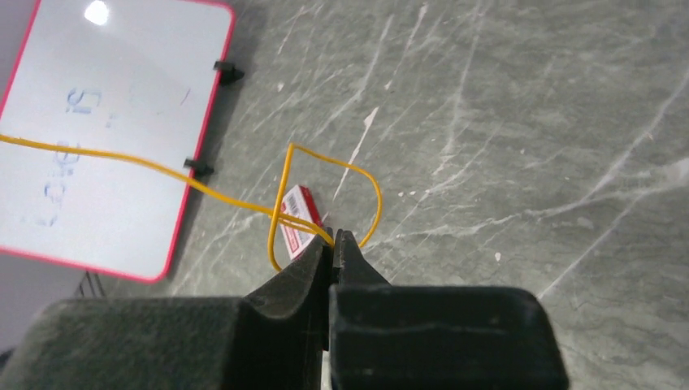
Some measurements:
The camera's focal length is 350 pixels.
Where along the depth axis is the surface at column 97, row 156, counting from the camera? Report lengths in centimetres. 49.4 centimetres
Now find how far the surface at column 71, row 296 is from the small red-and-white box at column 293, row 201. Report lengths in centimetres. 63.6 centimetres
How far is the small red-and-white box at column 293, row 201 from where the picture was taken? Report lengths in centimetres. 35.3 centimetres
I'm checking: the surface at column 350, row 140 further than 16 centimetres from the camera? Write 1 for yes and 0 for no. 1
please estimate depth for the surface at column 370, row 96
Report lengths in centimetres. 35.7 centimetres
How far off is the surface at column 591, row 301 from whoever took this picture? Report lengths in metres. 0.196 metres
